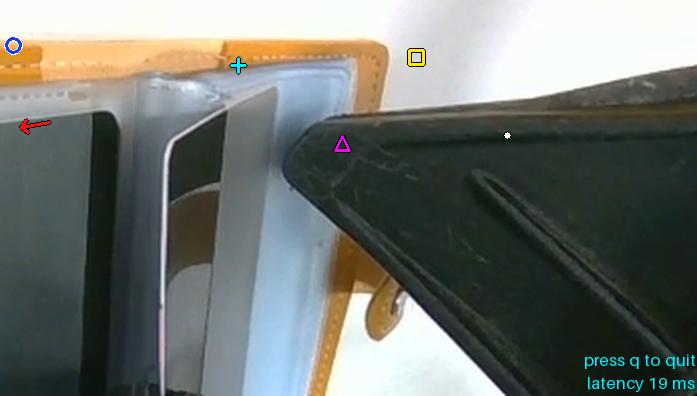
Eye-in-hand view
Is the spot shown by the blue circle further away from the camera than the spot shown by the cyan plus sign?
No
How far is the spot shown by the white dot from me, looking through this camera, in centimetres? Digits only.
16.0
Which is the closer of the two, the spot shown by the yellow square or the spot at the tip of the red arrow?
spot at the tip of the red arrow
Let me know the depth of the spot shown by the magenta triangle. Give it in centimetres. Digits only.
16.7
